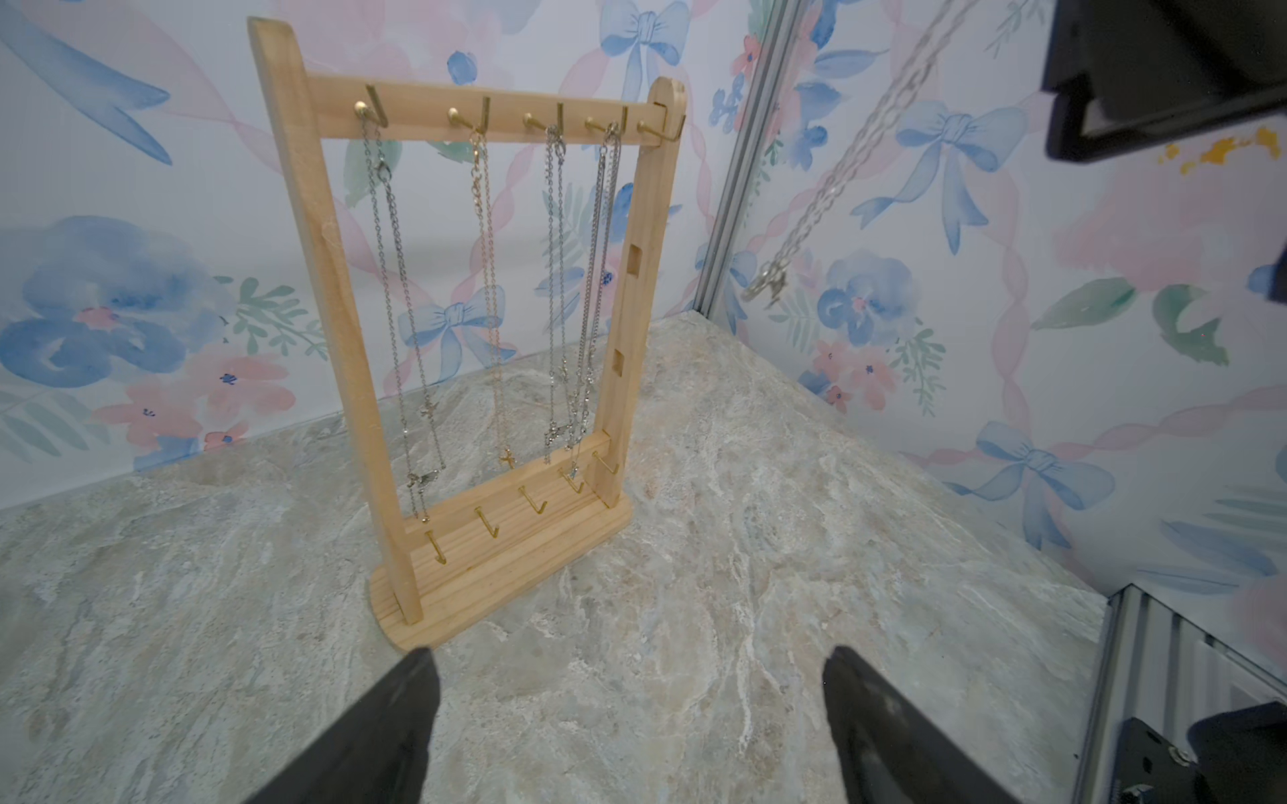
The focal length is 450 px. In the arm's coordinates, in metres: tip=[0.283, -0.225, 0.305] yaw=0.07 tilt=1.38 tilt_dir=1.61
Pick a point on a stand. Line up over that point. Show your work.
Stand: at (328, 278)
Spot straight below the gripper: below the picture
Gap right in the picture ≈ -0.142 m
Gap up in the picture ≈ 0.156 m
Picture right, in the arm's axes = (cos(yaw), sin(yaw)) = (cos(0.07), sin(0.07)) = (0.998, 0.070)
Picture up, in the arm's axes = (-sin(yaw), cos(yaw)) = (-0.070, 0.998)
Move = gap right × picture right + gap up × picture up = -0.142 × (0.998, 0.070) + 0.156 × (-0.070, 0.998) = (-0.153, 0.146) m
Goal = tip + move = (0.283, -0.225) + (-0.153, 0.146) = (0.130, -0.079) m
Length of the move = √((-0.153)² + 0.146²) = 0.211 m
Lined up already (within 0.02 m)? 0.211 ≥ 0.02, so no
